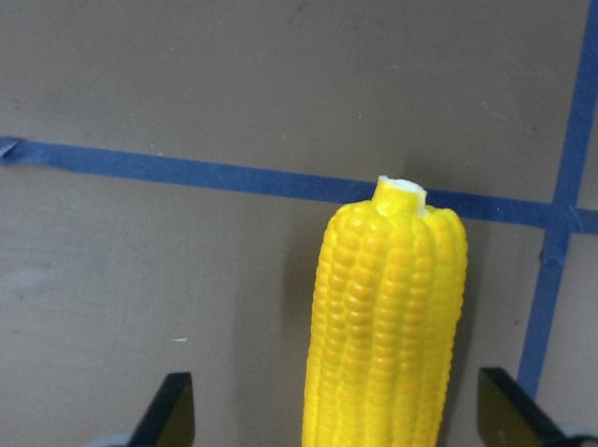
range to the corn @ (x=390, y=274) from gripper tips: 4.6 centimeters.
